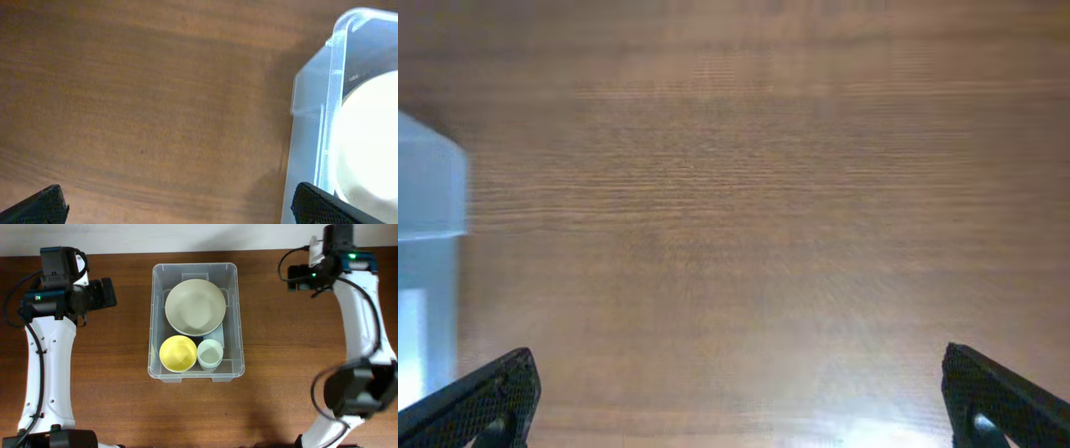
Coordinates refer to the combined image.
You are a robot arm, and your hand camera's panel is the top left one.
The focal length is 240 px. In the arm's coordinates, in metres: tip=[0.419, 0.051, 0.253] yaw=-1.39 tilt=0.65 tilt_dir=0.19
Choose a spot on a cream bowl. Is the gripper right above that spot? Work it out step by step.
Cream bowl: at (376, 142)
Going straight down, the gripper lands at: (182, 169)
Offset right in the image ~ 0.269 m
Offset up in the image ~ 0.040 m
Image right, in the arm's axes = (cos(yaw), sin(yaw)) = (cos(-1.39), sin(-1.39)) = (0.180, -0.984)
Image up, in the arm's axes = (-sin(yaw), cos(yaw)) = (0.984, 0.180)
Move = offset right * image right + offset up * image up = 0.269 * (0.180, -0.984) + 0.040 * (0.984, 0.180) = (0.088, -0.257) m
Goal = tip + move = (0.419, 0.051) + (0.088, -0.257) = (0.507, -0.206) m
Distance to move = sqrt(0.088**2 + (-0.257)**2) = 0.272 m
Lined up (within 0.02 m)? 0.272 >= 0.02, so no
